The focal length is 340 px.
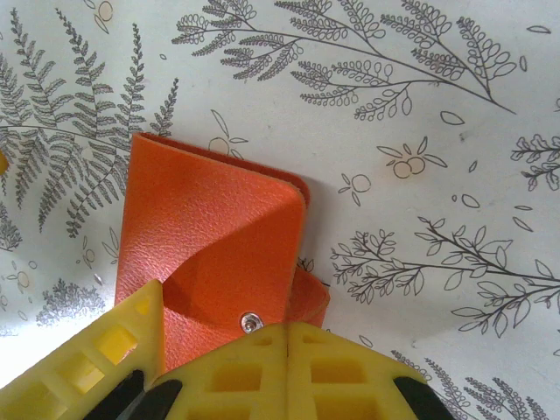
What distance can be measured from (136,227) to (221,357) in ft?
0.240

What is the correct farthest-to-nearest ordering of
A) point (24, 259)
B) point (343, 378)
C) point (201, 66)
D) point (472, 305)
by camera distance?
point (24, 259)
point (201, 66)
point (472, 305)
point (343, 378)

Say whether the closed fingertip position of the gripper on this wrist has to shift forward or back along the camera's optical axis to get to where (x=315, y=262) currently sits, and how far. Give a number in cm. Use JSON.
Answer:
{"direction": "forward", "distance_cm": 2.3}

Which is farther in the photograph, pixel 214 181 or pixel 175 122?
pixel 175 122

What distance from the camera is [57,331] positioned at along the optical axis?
0.586 feet

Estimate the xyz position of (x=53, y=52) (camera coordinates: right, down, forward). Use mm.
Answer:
(-100, -69, 147)

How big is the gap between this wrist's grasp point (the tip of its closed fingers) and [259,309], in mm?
16

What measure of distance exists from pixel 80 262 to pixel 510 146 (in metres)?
0.178

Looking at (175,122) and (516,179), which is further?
(175,122)

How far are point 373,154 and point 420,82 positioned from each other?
0.077ft

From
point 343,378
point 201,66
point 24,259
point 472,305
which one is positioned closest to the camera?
point 343,378

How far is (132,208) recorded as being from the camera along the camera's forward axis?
12.7cm

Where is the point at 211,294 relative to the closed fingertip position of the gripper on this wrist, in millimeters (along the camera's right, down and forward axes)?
(-25, -7, 22)

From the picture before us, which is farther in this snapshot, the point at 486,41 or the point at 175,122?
the point at 175,122

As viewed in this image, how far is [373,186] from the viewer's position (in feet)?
0.344

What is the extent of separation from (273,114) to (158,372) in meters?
0.088

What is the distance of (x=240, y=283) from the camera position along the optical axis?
109 mm

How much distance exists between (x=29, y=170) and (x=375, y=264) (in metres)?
0.169

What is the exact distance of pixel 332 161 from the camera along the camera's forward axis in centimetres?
10.8

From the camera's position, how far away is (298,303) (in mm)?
110

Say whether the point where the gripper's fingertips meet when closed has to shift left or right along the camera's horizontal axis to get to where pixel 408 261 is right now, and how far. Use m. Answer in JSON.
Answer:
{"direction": "right", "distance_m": 0.037}

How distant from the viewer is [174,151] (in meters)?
0.114

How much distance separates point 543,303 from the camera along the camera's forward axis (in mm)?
92

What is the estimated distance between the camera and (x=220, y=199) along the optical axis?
0.355 ft

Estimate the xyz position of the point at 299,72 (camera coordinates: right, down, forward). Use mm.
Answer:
(5, -44, 108)

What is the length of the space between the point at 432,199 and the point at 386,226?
0.016 m

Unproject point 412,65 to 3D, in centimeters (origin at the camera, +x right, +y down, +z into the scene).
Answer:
(3.7, -4.1, 9.5)
